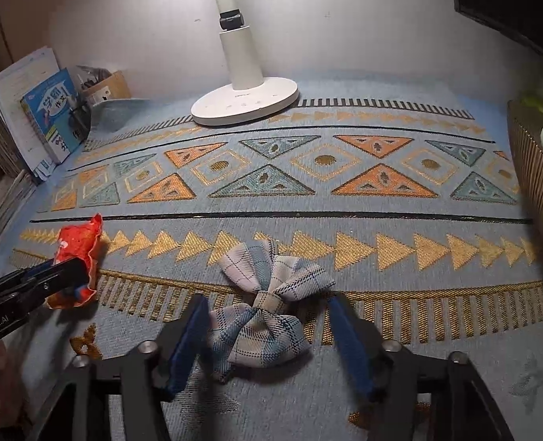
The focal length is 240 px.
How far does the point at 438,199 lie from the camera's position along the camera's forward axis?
0.153m

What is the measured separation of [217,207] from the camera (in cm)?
18.4

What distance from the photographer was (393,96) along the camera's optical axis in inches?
11.01

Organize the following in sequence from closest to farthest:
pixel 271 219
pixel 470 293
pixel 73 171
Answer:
1. pixel 470 293
2. pixel 271 219
3. pixel 73 171

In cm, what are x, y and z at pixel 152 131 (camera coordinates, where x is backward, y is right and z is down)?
(-33.4, -18.6, -14.3)

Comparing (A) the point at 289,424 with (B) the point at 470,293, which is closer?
(A) the point at 289,424

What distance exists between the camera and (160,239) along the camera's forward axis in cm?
17.2

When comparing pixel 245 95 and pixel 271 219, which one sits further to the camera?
pixel 245 95

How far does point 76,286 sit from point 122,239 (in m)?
0.060

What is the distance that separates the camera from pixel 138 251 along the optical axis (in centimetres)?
16.8

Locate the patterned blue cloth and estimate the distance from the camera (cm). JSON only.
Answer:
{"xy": [383, 200], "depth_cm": 16.0}

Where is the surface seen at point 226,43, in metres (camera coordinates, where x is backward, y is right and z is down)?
(-0.271, -0.061, -0.248)

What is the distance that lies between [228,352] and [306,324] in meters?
0.041

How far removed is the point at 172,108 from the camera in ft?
1.268

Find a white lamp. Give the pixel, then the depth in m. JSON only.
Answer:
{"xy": [244, 100], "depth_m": 0.288}

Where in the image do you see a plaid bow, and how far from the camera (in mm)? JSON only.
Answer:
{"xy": [268, 311], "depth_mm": 110}

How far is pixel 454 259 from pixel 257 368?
0.131 m

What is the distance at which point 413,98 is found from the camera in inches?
10.78

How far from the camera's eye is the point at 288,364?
102mm

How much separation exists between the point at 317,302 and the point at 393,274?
47 mm
